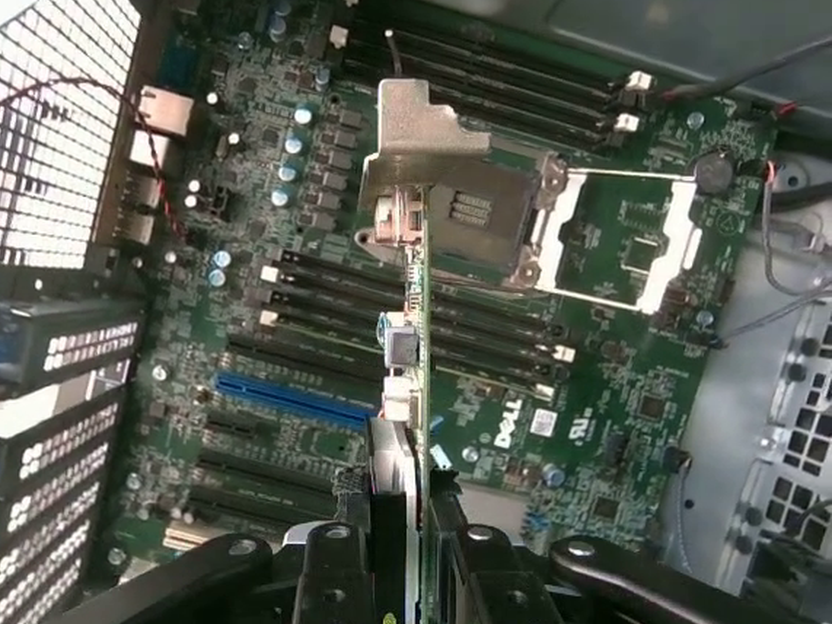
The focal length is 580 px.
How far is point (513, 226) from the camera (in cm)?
28.8
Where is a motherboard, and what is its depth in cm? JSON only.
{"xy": [571, 327], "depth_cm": 29.6}
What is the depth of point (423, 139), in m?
0.119
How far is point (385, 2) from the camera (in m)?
0.281
